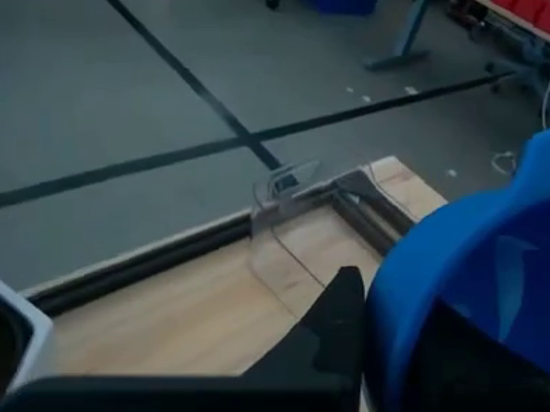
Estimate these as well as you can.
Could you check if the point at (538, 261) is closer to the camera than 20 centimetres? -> Yes
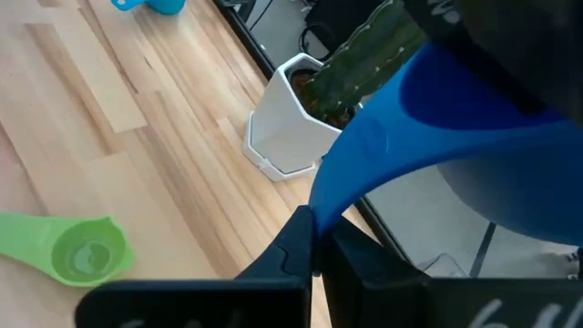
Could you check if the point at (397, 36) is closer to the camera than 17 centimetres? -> No
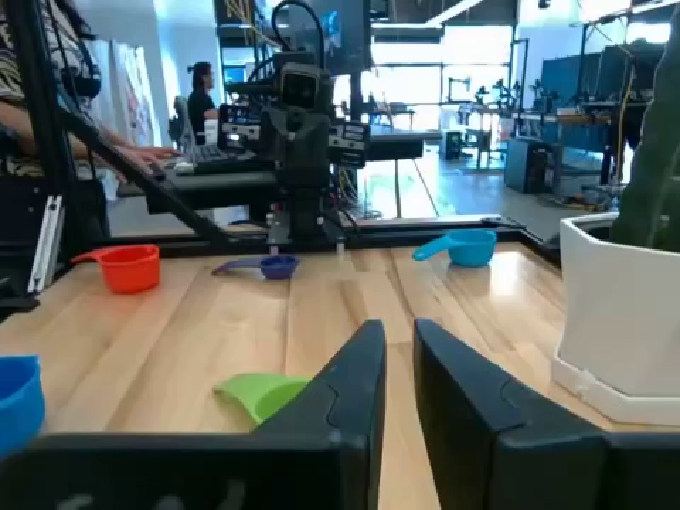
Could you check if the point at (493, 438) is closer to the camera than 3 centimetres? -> No
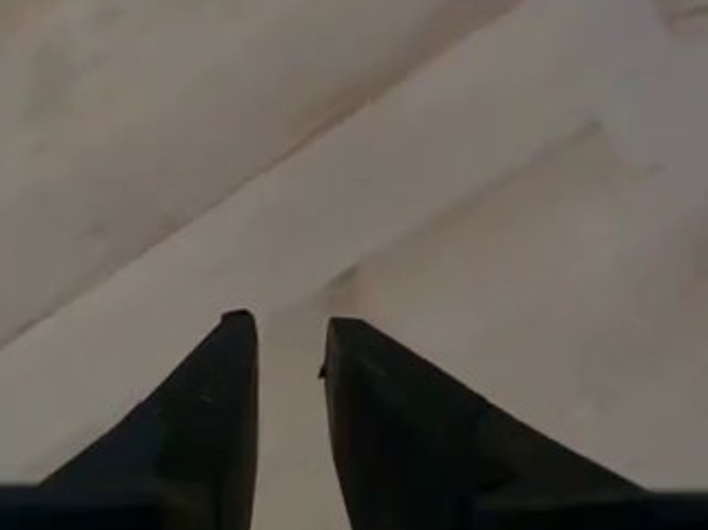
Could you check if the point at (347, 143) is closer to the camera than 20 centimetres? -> No
